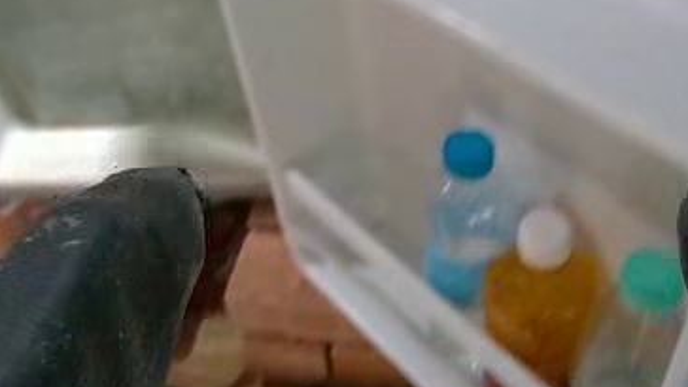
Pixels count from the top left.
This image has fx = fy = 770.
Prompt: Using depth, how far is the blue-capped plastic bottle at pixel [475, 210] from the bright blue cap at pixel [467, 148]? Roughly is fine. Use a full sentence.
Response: The distance of the blue-capped plastic bottle at pixel [475, 210] from the bright blue cap at pixel [467, 148] is about 43 millimetres.

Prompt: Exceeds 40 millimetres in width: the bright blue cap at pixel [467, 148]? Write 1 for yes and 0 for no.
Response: 0

